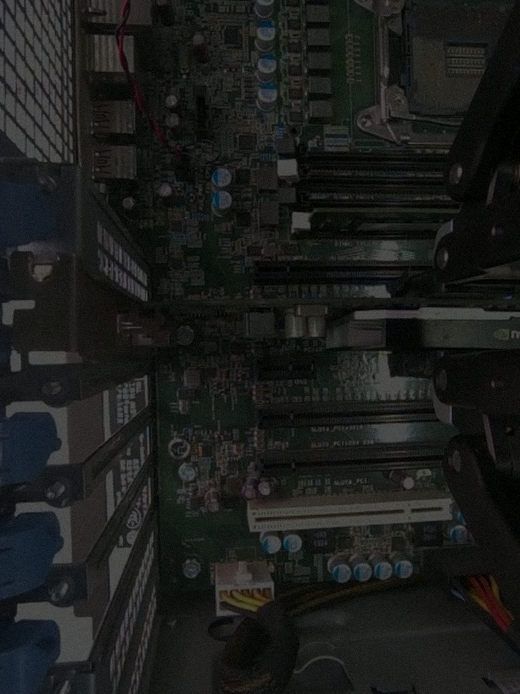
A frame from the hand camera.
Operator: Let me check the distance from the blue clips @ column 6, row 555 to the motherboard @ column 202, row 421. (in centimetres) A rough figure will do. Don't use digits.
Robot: Thirteen centimetres.
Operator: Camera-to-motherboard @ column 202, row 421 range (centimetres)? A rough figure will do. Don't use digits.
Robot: Twenty-one centimetres.
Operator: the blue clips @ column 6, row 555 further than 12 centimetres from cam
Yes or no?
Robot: No.
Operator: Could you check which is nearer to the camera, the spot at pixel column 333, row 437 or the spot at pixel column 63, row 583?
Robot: The spot at pixel column 63, row 583.
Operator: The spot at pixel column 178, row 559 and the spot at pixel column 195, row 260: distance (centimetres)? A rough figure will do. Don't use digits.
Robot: Thirteen centimetres.
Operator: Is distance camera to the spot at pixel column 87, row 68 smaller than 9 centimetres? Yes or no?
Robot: No.
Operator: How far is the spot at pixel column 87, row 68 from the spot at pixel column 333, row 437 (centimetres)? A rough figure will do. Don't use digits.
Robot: Eighteen centimetres.
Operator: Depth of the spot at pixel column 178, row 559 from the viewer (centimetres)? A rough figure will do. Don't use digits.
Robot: Twenty-one centimetres.
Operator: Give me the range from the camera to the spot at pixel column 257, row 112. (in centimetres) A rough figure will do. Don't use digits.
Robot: Twenty-one centimetres.
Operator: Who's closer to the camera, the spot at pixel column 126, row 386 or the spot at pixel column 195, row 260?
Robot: The spot at pixel column 126, row 386.
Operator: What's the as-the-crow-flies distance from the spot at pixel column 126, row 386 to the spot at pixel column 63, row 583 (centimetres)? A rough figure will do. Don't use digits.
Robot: Seven centimetres.
